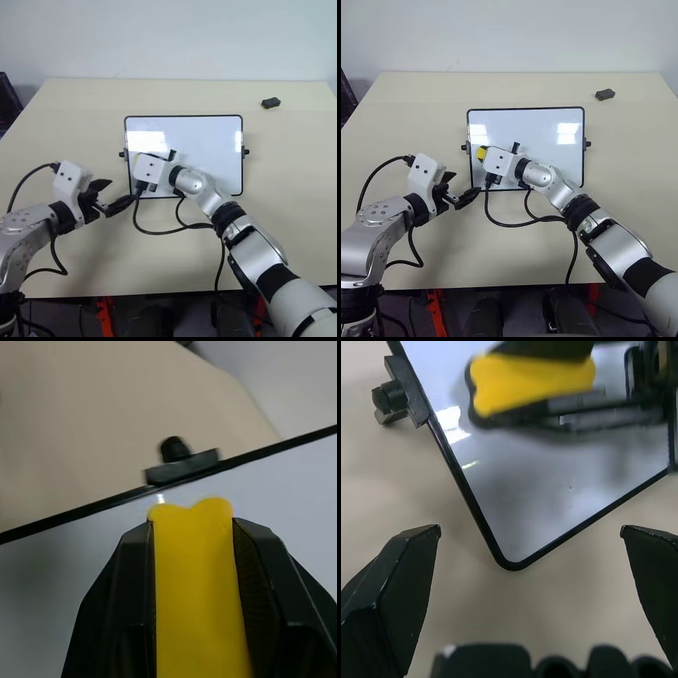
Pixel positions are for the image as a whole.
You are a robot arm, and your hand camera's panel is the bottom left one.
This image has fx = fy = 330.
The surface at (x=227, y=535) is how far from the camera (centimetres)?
10.0
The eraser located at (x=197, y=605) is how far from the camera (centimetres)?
8.6
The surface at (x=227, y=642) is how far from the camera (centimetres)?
8.1
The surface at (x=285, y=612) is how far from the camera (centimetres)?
6.3
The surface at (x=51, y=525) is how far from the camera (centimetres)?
12.2
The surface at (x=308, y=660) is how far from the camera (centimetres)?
6.3
